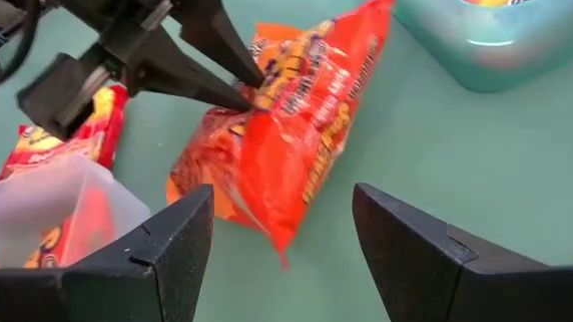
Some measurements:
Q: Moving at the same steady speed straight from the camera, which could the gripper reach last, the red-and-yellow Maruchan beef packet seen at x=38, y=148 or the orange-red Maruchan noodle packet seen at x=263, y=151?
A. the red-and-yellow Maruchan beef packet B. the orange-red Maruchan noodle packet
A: A
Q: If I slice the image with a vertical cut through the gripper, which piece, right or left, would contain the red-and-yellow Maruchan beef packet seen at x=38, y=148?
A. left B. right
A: A
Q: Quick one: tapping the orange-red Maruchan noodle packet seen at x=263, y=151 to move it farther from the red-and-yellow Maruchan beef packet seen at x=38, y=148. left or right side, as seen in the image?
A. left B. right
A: A
